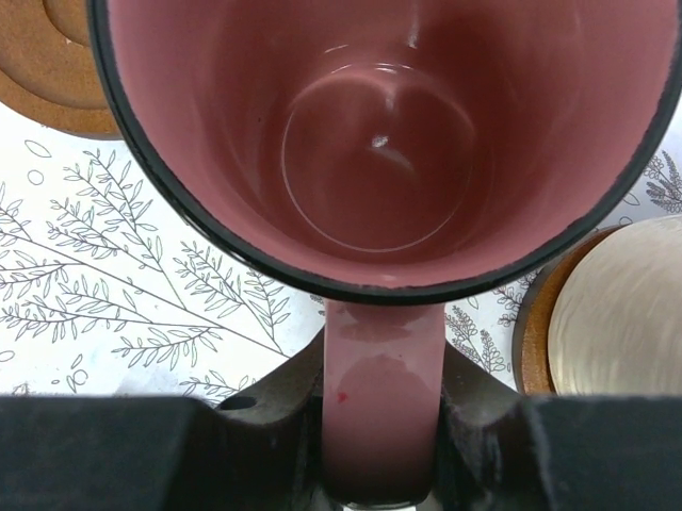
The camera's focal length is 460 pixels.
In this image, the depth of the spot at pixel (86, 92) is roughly 7 inches.
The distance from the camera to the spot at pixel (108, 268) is 8 inches.
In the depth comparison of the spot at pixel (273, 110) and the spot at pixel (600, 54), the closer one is the spot at pixel (600, 54).
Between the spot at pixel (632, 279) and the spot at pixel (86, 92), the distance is 8 inches.
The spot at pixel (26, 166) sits 8 inches from the camera.
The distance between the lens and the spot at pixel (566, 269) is 7 inches.
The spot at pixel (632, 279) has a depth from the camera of 5 inches.
